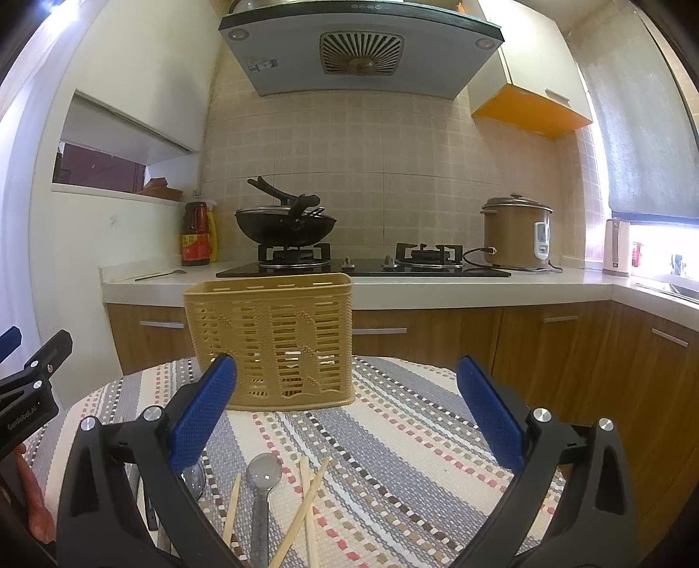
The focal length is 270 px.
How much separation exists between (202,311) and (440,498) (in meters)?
0.282

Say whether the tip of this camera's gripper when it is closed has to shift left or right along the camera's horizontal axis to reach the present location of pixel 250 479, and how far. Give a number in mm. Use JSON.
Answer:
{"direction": "left", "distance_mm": 86}

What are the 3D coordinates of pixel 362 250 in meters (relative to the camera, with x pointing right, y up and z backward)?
(0.057, 0.138, -1.074)

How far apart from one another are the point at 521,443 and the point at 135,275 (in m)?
0.892

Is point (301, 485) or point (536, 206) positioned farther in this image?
point (536, 206)

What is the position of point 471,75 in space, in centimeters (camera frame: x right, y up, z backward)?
(48.1, 81.4, -72.7)

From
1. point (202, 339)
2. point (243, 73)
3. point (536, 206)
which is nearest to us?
point (202, 339)

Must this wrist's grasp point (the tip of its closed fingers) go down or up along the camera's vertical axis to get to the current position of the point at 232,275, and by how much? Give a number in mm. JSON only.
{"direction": "up", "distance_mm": 57}

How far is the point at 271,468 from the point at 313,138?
1.112 m

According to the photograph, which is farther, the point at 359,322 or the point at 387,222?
the point at 387,222

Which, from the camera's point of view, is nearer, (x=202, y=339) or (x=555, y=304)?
(x=202, y=339)

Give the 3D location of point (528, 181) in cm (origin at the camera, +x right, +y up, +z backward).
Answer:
(87.4, 49.7, -102.3)

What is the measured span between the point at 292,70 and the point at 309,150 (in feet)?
1.198

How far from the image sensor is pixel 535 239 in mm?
709

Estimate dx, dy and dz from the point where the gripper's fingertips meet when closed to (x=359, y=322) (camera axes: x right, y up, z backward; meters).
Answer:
(0.021, -0.035, -0.381)

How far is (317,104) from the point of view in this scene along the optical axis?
0.965 metres

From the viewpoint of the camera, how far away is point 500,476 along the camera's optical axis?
0.529ft

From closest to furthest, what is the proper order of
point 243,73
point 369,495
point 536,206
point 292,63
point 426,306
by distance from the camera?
point 369,495 < point 426,306 < point 536,206 < point 292,63 < point 243,73

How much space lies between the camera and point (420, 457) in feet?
0.670

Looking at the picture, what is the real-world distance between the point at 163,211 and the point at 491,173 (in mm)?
1351

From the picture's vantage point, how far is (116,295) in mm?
490

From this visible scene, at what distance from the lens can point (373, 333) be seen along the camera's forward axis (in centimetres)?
51.2

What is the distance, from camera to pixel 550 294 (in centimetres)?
49.8

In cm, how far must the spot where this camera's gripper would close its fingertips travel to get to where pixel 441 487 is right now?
15.5

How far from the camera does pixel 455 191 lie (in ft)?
3.399

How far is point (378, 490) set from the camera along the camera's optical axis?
17.0 cm

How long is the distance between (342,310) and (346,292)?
0.063ft
